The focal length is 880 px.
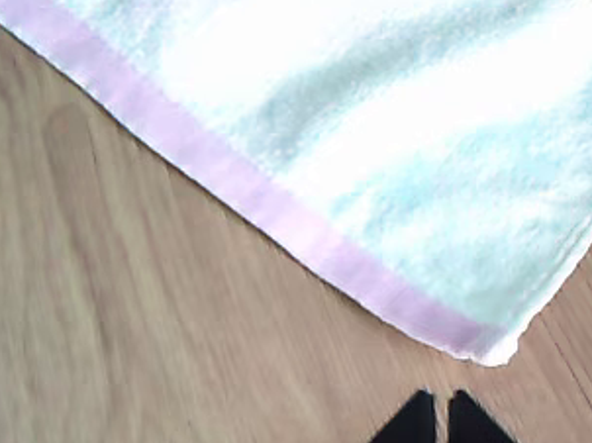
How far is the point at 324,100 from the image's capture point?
23.9 centimetres

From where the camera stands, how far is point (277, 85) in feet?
0.789

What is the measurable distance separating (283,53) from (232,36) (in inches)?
0.56

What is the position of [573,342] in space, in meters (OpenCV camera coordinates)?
(0.074, 0.032, 0.229)

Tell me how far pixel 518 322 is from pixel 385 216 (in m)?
0.045

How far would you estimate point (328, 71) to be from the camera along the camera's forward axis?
0.242m

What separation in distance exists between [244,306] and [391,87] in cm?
7.1

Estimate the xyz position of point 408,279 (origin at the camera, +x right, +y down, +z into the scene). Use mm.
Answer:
(29, 15, 228)

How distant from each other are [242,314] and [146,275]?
0.083 ft

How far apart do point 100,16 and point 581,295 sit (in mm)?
149

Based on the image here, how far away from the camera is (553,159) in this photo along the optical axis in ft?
0.821

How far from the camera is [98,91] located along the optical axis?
24.4 centimetres

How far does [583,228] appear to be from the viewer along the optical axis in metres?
0.242

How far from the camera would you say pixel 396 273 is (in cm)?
22.9

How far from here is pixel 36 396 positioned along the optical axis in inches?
8.36

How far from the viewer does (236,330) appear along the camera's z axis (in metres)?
0.222

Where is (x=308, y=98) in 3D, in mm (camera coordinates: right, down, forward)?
(3, -33, 239)

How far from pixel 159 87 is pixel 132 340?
68mm
